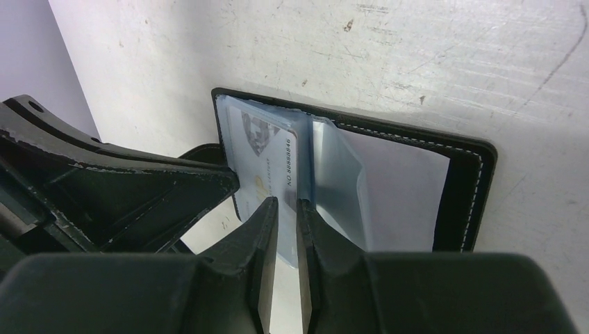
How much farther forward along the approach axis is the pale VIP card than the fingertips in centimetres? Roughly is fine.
3 cm

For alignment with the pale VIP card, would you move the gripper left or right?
left

